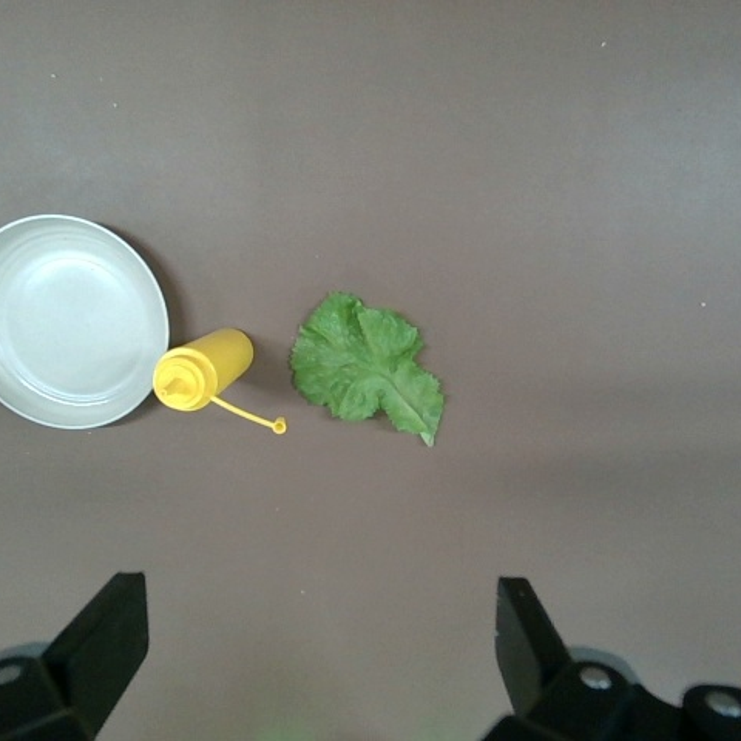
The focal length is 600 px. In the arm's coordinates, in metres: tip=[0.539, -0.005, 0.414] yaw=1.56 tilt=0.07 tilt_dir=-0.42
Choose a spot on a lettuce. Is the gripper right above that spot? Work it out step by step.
Lettuce: pixel (366, 363)
Spot straight below the gripper: (362, 361)
Gap right in the picture ≈ 0.004 m
Gap up in the picture ≈ -0.002 m
Picture right, in the arm's axes = (cos(yaw), sin(yaw)) = (cos(1.56), sin(1.56)) = (0.011, 1.000)
Picture up, in the arm's axes = (-sin(yaw), cos(yaw)) = (-1.000, 0.011)
Move = gap right × picture right + gap up × picture up = 0.004 × (0.011, 1.000) + (-0.002) × (-1.000, 0.011) = (0.002, 0.004) m
Target = tip + move = (0.539, -0.005) + (0.002, 0.004) = (0.541, -0.001) m
Distance to move = √(0.002² + 0.004²) = 0.004 m
Lined up (within 0.02 m)? 0.004 < 0.02, so yes
